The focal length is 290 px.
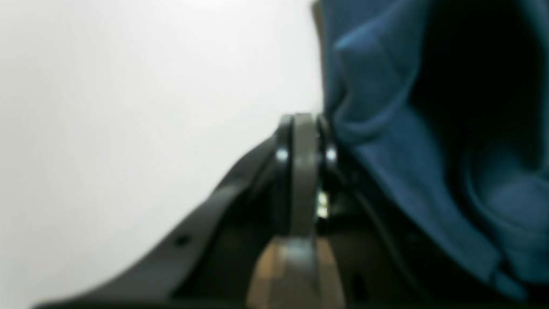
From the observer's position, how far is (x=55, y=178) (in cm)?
11.7

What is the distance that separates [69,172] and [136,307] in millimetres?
95

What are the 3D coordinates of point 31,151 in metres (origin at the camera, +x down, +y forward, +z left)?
(-0.001, 0.116, 0.090)

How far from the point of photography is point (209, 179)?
0.415ft

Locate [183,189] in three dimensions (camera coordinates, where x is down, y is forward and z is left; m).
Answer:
(0.014, 0.125, 0.038)

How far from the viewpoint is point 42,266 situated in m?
0.123

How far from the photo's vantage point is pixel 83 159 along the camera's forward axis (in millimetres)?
118

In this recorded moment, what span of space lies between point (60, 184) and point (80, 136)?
2.0cm

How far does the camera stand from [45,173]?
4.61 inches

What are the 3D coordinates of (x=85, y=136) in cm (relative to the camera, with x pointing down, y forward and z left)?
(-0.7, 11.7, 7.2)

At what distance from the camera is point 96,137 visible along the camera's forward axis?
0.117 m

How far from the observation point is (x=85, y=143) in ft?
0.384

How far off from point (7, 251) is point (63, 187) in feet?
0.112

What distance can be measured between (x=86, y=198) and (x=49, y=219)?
1.6 centimetres

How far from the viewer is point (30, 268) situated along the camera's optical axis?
123 millimetres

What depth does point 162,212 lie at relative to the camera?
0.409 feet
